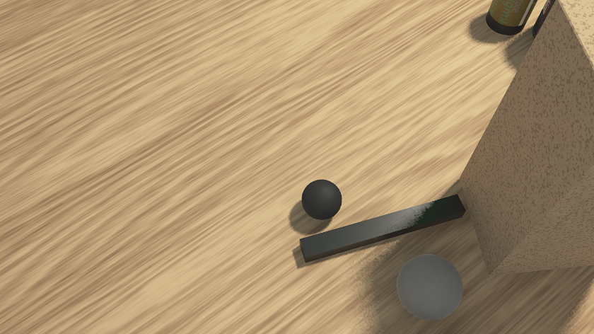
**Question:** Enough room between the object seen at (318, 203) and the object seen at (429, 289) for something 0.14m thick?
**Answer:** No

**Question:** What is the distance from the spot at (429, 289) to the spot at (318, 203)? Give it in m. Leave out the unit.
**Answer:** 0.13

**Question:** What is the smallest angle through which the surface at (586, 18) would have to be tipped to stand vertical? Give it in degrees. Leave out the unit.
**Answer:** 90

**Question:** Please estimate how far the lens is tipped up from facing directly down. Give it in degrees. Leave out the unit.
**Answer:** 30

